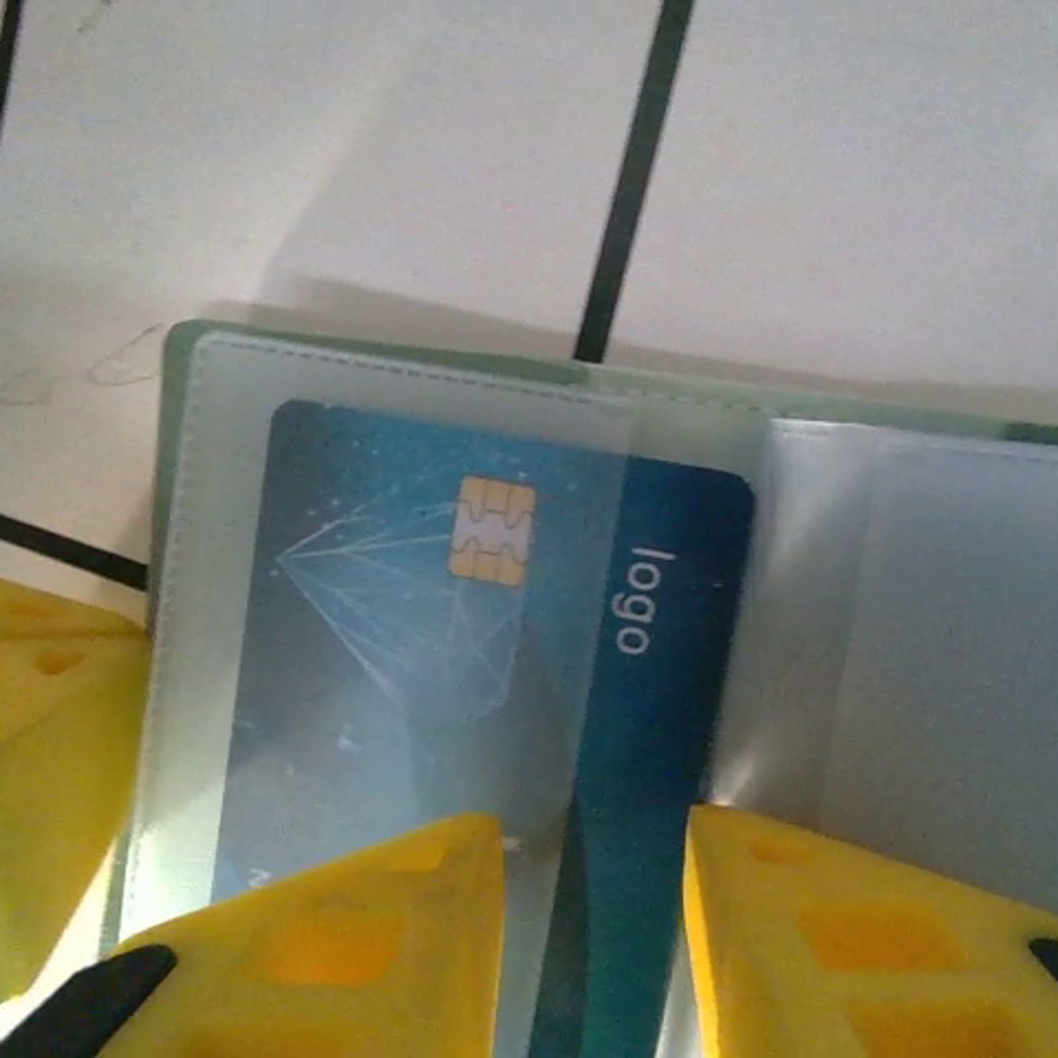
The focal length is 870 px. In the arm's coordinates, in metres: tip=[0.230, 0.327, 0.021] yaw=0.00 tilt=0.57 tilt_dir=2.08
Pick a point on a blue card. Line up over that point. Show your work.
Blue card: at (466, 640)
Going straight down, the gripper lands at: (597, 855)
Error right in the picture ≈ -0.015 m
Error up in the picture ≈ 0.023 m
Picture right, in the arm's axes = (cos(yaw), sin(yaw)) = (cos(0.00), sin(0.00)) = (1.000, 0.000)
Picture up, in the arm's axes = (-sin(yaw), cos(yaw)) = (0.000, 1.000)
Move = error right · picture right + error up · picture up = -0.015 · (1.000, 0.000) + 0.023 · (0.000, 1.000) = (-0.015, 0.023) m
New position = tip + move = (0.230, 0.327) + (-0.015, 0.023) = (0.215, 0.350) m
Length of the move = √((-0.015)² + 0.023²) = 0.027 m
Lined up already (within 0.02 m)? 0.027 ≥ 0.02, so no
